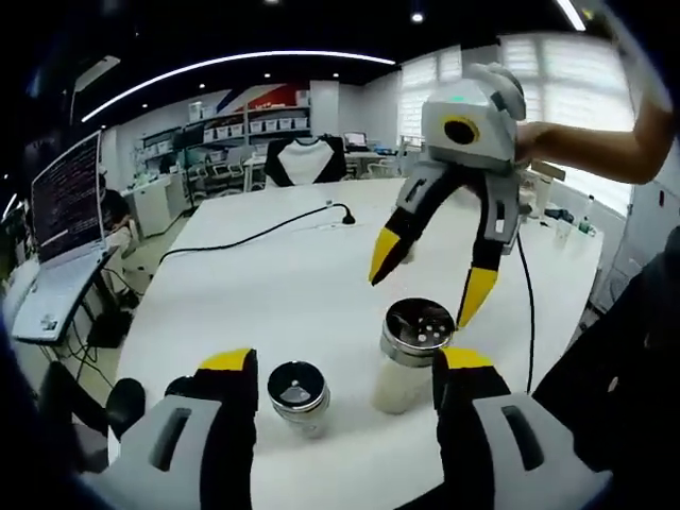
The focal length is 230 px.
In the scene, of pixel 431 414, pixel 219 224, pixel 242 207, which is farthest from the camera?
pixel 242 207

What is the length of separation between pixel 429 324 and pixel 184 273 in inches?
19.09

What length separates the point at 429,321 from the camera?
149 millimetres

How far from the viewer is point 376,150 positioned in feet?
10.972

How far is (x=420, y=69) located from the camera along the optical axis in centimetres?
272.2

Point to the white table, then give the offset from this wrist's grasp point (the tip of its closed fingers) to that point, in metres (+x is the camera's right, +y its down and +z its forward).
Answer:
(276, 287), offset (-0.122, 0.010, 0.252)

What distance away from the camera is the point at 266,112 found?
3961 millimetres

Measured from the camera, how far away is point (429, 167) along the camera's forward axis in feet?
0.590

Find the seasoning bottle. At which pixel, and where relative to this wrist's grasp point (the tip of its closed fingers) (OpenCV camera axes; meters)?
[412, 359], offset (0.047, 0.022, 0.010)

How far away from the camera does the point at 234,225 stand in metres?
0.628

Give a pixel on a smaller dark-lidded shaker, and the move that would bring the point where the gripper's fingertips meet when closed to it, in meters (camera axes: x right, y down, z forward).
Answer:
(299, 394), offset (-0.031, 0.047, 0.005)

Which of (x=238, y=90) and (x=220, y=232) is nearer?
(x=220, y=232)

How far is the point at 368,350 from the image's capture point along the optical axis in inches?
10.45

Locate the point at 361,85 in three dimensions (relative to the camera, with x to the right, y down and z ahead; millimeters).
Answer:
(357, -4194, 4457)

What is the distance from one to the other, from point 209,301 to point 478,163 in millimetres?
420

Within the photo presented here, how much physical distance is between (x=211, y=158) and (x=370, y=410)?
5.352m

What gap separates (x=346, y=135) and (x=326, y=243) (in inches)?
124.85

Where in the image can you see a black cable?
[266, 228]

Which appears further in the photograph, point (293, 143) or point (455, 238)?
point (293, 143)

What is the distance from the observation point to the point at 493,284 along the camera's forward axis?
130mm

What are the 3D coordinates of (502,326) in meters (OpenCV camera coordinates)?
(0.246, 0.118, 0.280)
